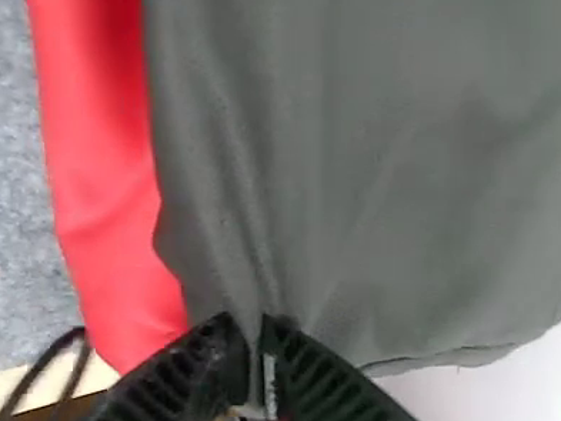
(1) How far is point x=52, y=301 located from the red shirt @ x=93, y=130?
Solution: 5.2 centimeters
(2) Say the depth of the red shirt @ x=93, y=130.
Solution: 14.9 centimeters
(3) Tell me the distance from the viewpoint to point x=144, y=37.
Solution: 14.6 centimeters
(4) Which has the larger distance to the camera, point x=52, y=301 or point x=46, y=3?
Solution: point x=52, y=301
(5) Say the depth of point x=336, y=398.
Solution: 10.4 centimeters
